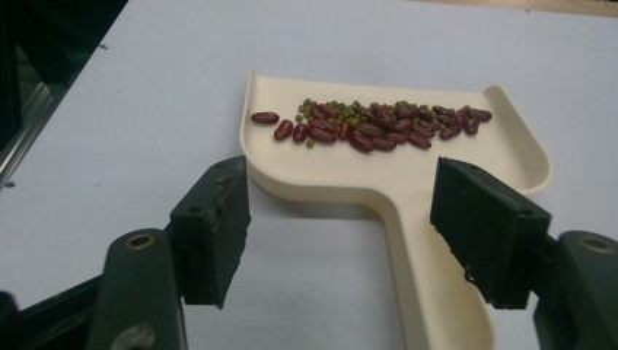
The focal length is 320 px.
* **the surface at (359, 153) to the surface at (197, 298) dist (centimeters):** 14
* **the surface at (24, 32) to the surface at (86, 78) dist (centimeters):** 127
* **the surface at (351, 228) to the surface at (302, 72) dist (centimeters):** 13
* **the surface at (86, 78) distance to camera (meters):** 0.21
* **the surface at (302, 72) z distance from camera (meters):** 0.23
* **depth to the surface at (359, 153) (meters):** 0.19
